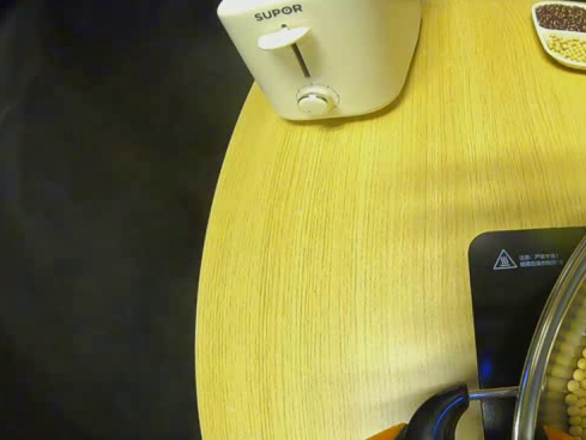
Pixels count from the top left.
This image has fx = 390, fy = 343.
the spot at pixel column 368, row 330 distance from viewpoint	26 cm.
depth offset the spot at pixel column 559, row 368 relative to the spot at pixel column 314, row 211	-18 cm.
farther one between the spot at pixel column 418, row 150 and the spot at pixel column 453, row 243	The spot at pixel column 418, row 150.
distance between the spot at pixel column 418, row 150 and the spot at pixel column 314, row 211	10 cm.
